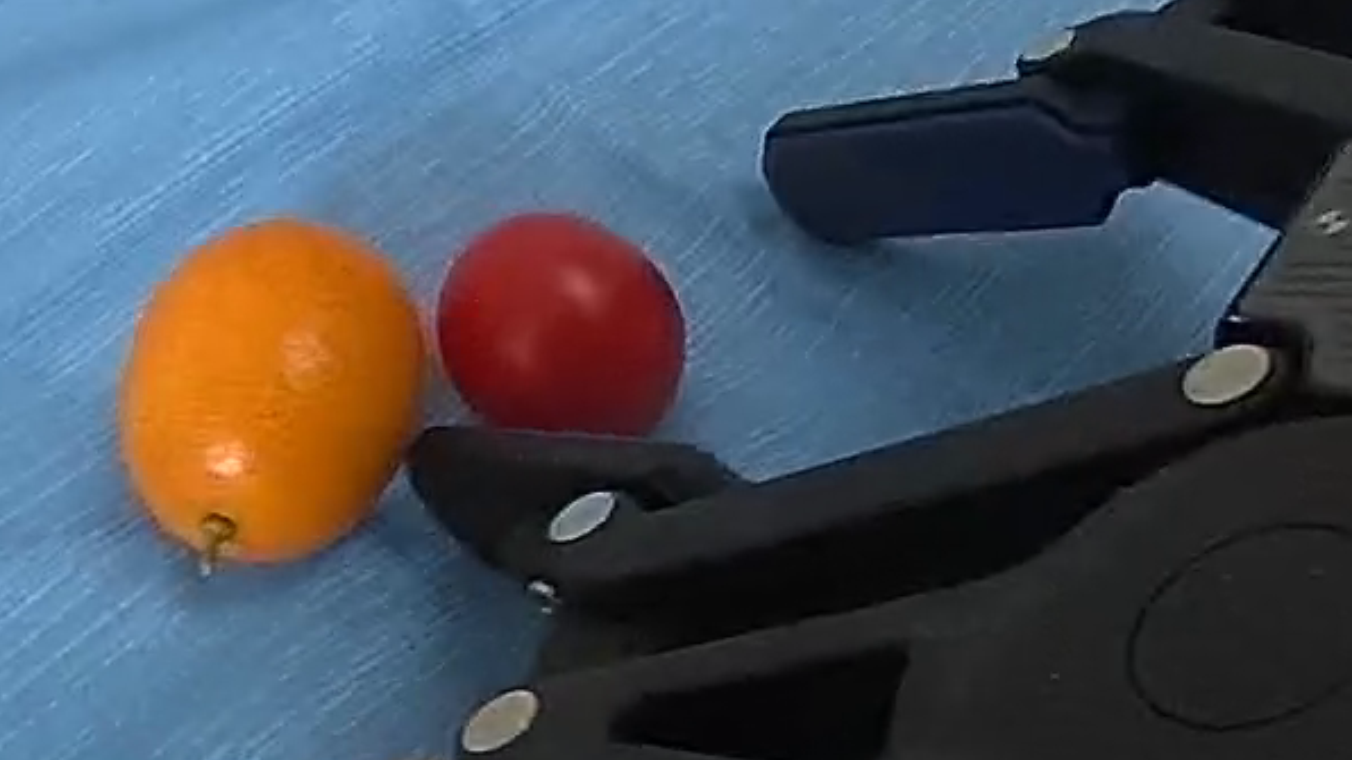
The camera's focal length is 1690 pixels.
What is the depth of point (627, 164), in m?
0.223
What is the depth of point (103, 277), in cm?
21.7
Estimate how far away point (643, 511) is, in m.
0.148
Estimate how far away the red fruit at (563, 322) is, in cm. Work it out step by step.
True span ≈ 2.8 cm
Edge pixels: (436, 314), (683, 330)
Span in pixels = √((683 - 436)² + (330 - 314)²) = 248 px
Depth = focal length · true span / span in pixels = 1690 · 2.8 / 248 = 19.1 cm
